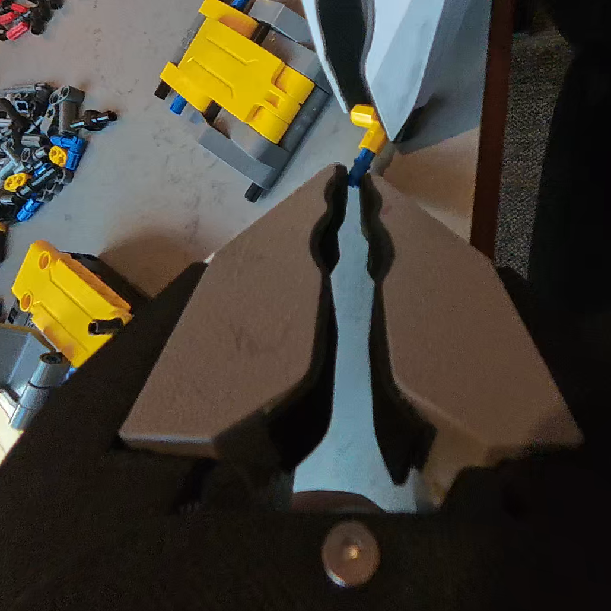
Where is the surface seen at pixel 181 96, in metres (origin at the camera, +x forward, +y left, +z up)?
(0.187, 0.049, 0.086)

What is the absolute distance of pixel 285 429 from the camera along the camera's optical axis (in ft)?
0.242

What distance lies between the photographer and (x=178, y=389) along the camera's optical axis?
7.7 cm

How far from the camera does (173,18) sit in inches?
8.02

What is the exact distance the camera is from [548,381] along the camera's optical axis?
7.2 centimetres

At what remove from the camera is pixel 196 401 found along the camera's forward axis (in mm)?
75

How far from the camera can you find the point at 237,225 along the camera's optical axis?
0.588ft

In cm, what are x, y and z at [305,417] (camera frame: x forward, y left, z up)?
(7.6, -0.1, -1.5)

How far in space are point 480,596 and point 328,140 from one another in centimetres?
13.7

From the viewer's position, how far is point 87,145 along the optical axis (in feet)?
0.761

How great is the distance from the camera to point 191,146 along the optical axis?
19.4 cm

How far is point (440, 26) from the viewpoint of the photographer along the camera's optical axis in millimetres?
99

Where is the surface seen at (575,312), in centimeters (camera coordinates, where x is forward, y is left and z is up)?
(31.3, -18.5, -0.2)
